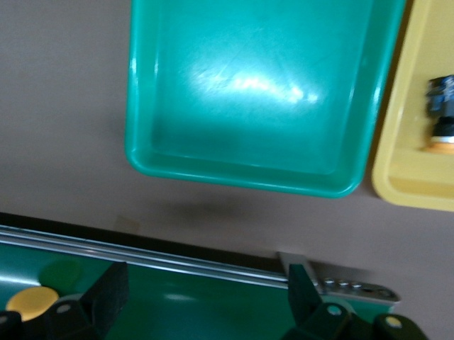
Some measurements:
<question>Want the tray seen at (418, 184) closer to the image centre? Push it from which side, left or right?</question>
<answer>right</answer>
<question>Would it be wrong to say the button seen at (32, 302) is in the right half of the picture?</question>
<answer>yes</answer>
